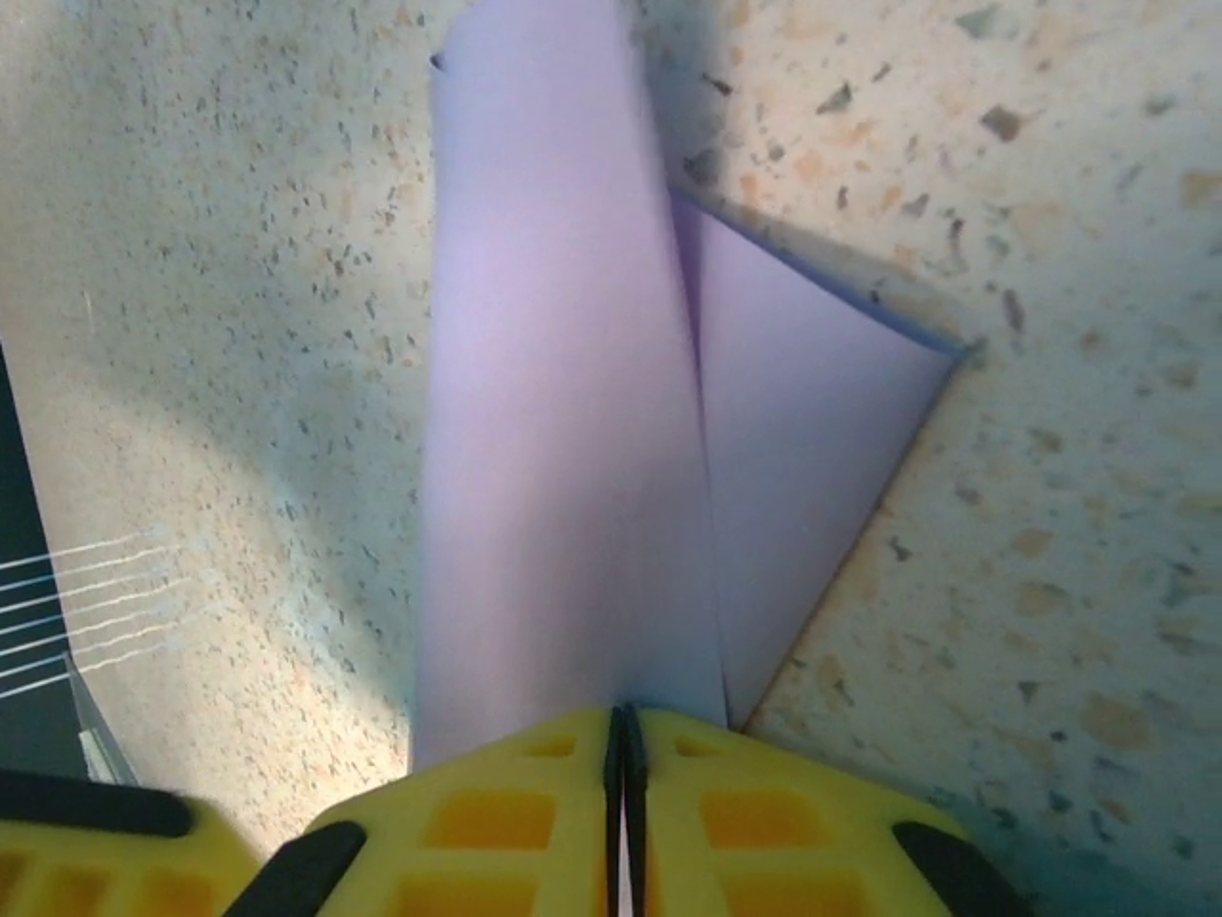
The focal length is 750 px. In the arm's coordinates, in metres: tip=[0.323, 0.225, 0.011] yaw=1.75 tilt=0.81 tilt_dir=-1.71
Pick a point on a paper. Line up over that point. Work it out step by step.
Paper: pixel (669, 434)
Where the gripper would land: (648, 730)
Error right in the image ≈ 0.007 m
Error up in the image ≈ 0.040 m
Image right, in the arm's axes = (cos(yaw), sin(yaw)) = (cos(1.75), sin(1.75)) = (-0.178, 0.984)
Image up, in the arm's axes = (-sin(yaw), cos(yaw)) = (-0.984, -0.178)
Move = error right * image right + error up * image up = 0.007 * (-0.178, 0.984) + 0.040 * (-0.984, -0.178) = (-0.041, 0.000) m
New position = tip + move = (0.323, 0.225) + (-0.041, 0.000) = (0.282, 0.225) m
Length of the move = sqrt((-0.041)^2 + 0.000^2) = 0.041 m
Already lined up (within 0.02 m)? 0.041 >= 0.02, so no
